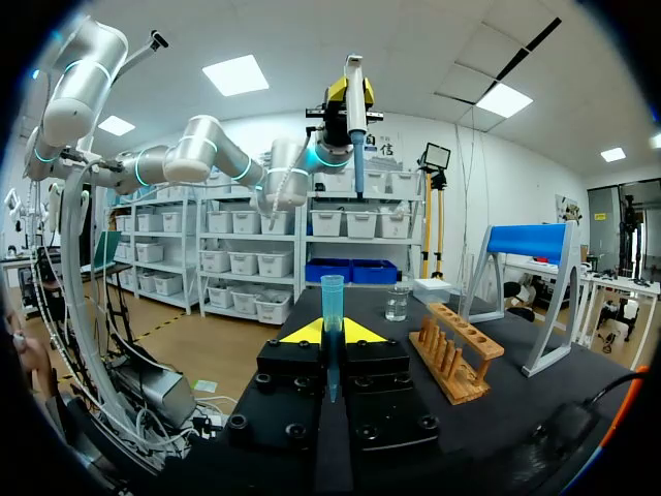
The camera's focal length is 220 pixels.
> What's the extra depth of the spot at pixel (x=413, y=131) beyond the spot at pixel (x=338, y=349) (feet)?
7.8
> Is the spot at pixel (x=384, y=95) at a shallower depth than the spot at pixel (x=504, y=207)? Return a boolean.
True
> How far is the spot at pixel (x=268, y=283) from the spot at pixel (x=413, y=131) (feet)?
8.7
